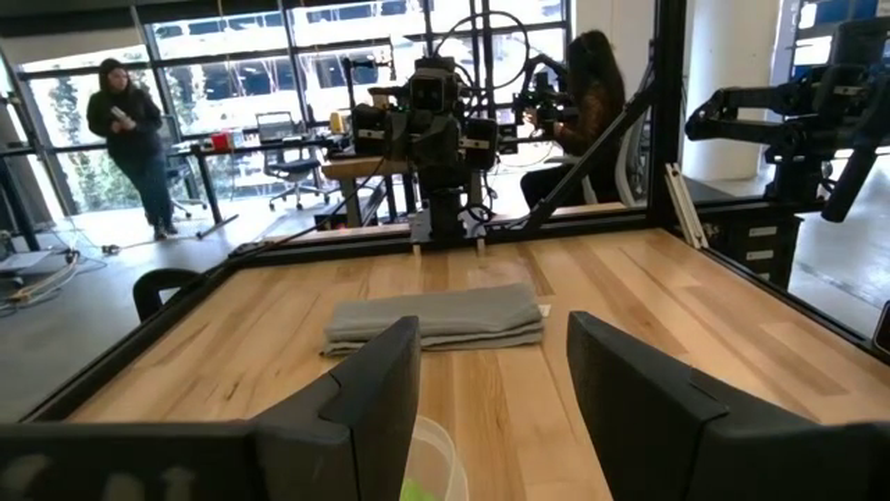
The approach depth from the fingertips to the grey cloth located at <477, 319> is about 34.0 cm.
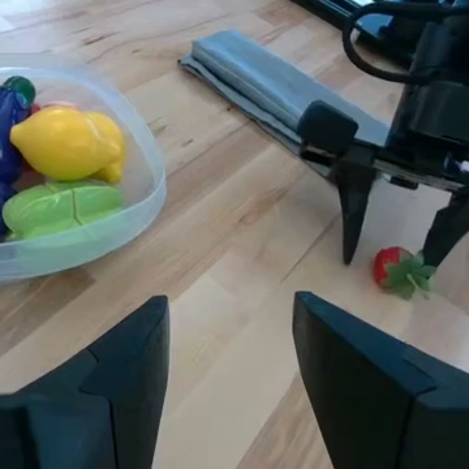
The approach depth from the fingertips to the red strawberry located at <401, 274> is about 19.0 cm.
